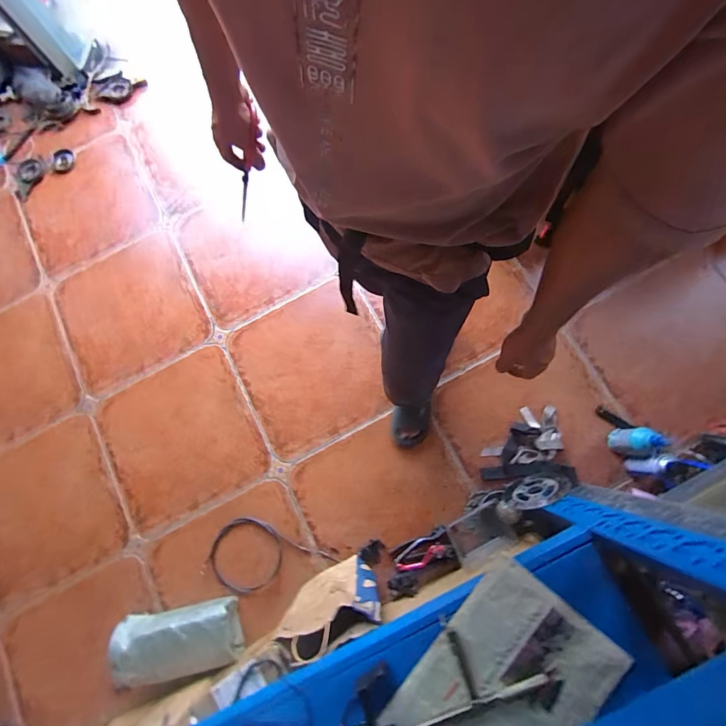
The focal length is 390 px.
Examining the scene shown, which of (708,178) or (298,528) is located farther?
(298,528)

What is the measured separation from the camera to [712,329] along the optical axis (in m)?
1.225

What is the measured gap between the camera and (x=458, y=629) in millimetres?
716

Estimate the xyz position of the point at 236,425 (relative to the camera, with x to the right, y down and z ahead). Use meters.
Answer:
(-0.398, 0.195, 1.236)

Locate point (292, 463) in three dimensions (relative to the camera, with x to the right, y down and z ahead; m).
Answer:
(-0.214, 0.308, 1.200)

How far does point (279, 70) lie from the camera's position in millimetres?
277

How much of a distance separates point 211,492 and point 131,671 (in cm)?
44.1

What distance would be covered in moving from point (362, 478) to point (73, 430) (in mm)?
929

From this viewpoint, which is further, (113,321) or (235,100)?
(113,321)

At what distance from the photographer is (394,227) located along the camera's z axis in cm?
43.3

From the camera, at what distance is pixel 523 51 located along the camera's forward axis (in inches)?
7.44

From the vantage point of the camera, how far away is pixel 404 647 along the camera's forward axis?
703mm

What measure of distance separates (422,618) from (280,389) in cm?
74.7

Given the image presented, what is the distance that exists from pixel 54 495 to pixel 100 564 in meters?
0.250

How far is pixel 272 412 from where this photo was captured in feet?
4.041

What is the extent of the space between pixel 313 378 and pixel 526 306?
2.358ft

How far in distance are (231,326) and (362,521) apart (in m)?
0.741

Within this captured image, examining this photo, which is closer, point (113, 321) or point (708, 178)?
point (708, 178)

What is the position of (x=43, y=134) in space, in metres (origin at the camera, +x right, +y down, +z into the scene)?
(-1.201, -0.858, 1.476)

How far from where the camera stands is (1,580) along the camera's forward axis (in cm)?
112.2

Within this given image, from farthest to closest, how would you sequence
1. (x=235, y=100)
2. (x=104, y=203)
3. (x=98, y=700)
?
(x=104, y=203), (x=98, y=700), (x=235, y=100)

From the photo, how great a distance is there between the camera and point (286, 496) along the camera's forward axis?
1184 mm

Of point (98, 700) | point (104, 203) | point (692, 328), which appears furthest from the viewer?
point (104, 203)
